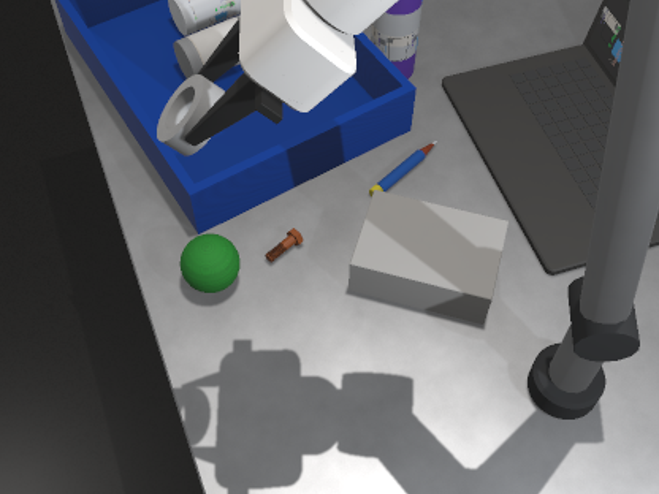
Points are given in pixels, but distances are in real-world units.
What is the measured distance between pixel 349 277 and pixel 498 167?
247 millimetres

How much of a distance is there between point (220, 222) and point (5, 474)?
1.073 m

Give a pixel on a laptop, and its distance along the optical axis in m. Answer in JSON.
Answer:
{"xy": [567, 114], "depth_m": 1.035}

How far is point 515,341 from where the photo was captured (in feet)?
2.864

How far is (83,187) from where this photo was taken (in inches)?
84.29

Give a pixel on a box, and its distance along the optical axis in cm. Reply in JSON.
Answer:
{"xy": [428, 257], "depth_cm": 86.5}

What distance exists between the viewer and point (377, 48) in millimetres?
1010

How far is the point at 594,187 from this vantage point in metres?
0.972

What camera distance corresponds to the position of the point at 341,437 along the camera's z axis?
0.813 m

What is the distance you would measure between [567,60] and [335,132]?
36.0 cm

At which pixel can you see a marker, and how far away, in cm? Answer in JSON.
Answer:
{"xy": [403, 168], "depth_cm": 98.4}

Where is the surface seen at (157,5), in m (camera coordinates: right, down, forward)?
(-0.244, -0.343, 1.159)

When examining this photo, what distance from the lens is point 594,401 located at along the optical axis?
2.629ft

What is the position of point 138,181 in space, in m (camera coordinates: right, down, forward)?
(-0.230, -0.079, 0.988)

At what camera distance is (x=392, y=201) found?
0.905m

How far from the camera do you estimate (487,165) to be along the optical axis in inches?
39.30
